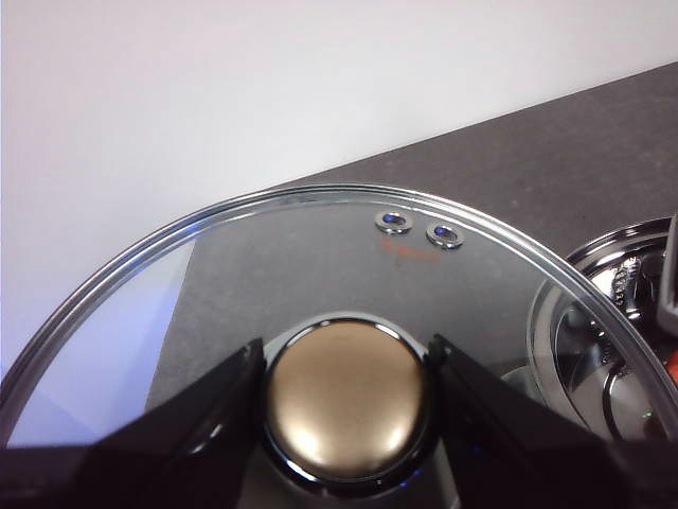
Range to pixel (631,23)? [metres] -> Approximately 0.741 metres.
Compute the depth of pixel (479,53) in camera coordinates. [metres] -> Approximately 0.745 metres.
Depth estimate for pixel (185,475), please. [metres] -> Approximately 0.080 metres.
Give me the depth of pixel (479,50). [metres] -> Approximately 0.741 metres.
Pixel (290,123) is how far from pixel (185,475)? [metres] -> Approximately 0.741 metres.
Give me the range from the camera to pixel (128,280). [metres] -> Approximately 0.202 metres.
